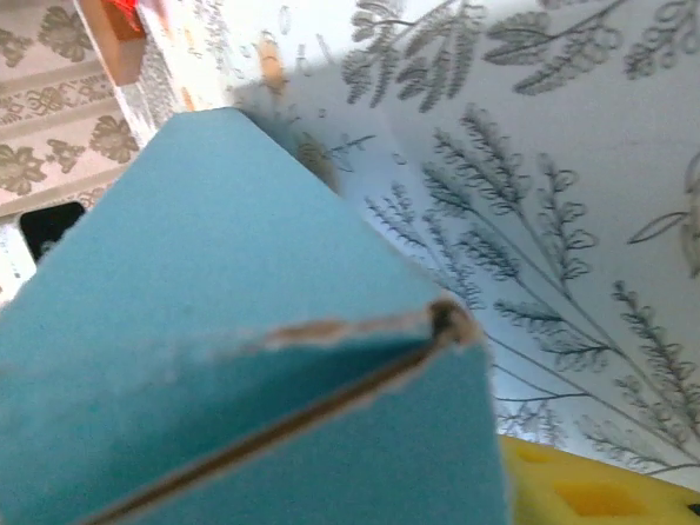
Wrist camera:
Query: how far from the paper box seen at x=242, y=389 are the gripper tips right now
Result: 52 mm
